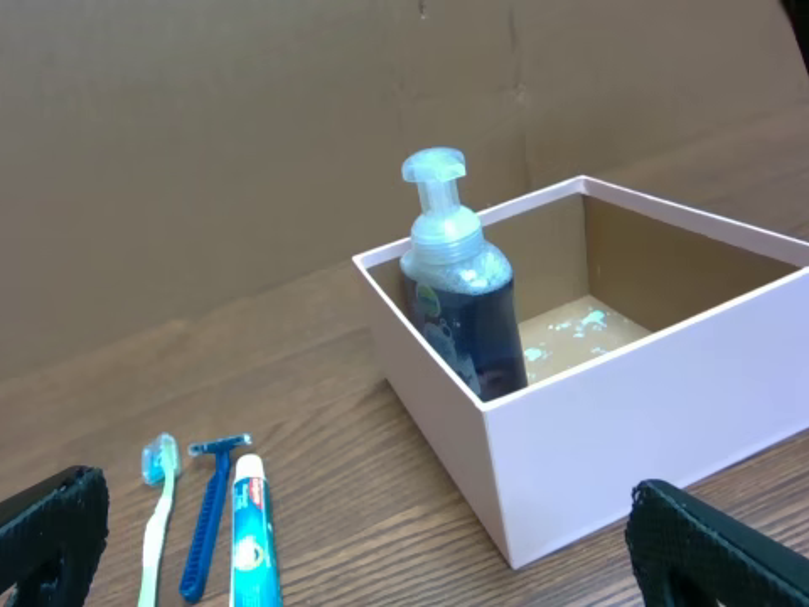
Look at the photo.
Q1. If the photo were rotated 180 degrees, would the bottle seen at [455, 268] be to the right or left of the toothpaste tube seen at [253, 582]?
1) right 2) left
A1. 2

Q2. If a robot mixed up left and right and fetched what it thought was the right one of the bottle seen at [455, 268] and the toothpaste tube seen at [253, 582] in this image, which would it bring, the toothpaste tube seen at [253, 582] or the bottle seen at [455, 268]?
1) the toothpaste tube 2) the bottle
A2. 1

